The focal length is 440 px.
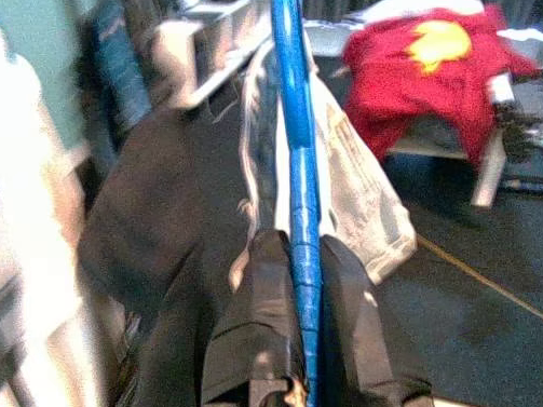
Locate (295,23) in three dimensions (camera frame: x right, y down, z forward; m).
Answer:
(0.006, -0.047, 0.114)

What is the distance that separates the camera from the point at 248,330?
0.065m

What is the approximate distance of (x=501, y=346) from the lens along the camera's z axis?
1.050 metres

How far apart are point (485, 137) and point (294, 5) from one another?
48.52 inches

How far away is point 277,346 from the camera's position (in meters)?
0.063

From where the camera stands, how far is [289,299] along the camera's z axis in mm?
71

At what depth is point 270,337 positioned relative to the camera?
2.52 inches

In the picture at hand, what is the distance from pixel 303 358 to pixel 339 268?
2.1cm

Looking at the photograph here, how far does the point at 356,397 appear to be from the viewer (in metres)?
0.061

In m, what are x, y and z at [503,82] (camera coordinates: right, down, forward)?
(0.621, -0.324, 1.183)

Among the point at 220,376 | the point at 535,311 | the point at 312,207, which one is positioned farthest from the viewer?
the point at 535,311

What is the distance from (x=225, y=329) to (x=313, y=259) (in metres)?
0.025

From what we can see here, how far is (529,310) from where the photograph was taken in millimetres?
1141

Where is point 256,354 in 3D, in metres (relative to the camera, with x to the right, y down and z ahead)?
(-0.002, 0.021, 0.062)

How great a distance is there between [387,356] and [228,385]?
2.3 centimetres

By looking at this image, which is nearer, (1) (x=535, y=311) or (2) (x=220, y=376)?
(2) (x=220, y=376)

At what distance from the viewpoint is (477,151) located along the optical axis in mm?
1225

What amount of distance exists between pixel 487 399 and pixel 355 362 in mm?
1065

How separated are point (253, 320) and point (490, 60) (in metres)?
1.394

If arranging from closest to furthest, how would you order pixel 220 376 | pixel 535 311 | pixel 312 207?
pixel 220 376, pixel 312 207, pixel 535 311

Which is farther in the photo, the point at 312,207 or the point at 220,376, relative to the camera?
the point at 312,207

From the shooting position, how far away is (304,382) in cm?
6.4
